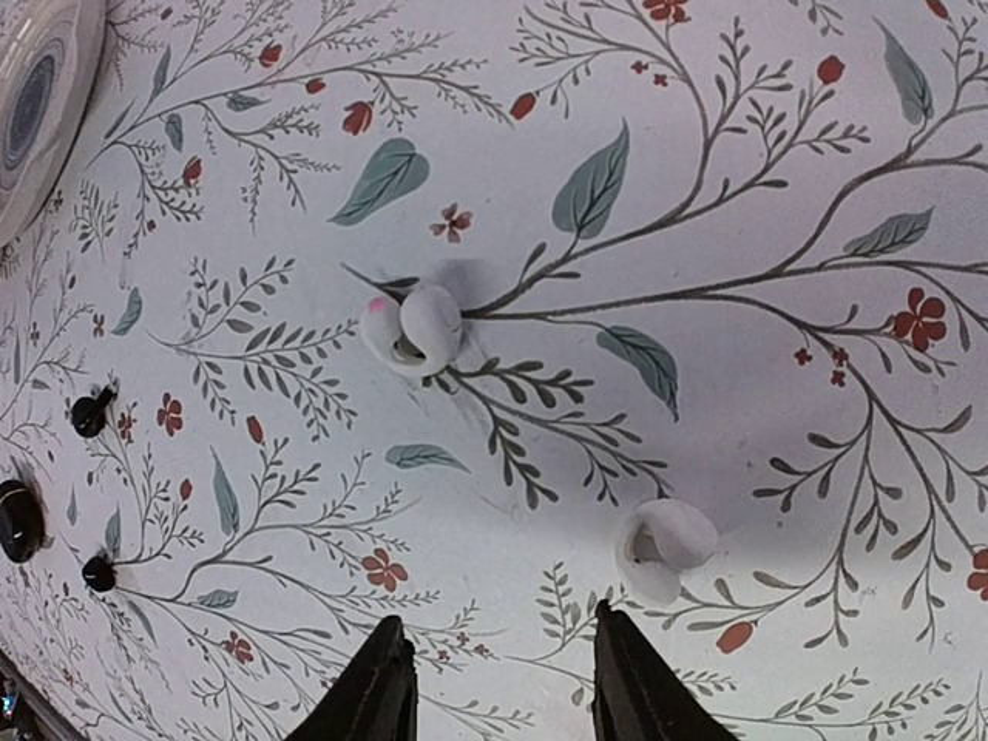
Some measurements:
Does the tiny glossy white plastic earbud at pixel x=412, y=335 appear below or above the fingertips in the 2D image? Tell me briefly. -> In the 2D image, the tiny glossy white plastic earbud at pixel x=412, y=335 is above the fingertips.
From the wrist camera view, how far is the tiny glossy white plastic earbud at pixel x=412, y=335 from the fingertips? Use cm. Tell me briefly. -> The tiny glossy white plastic earbud at pixel x=412, y=335 sits 7.2 cm from the gripper's fingertips.
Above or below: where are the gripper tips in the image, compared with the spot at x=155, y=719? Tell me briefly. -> In the image, the gripper tips are above the spot at x=155, y=719.
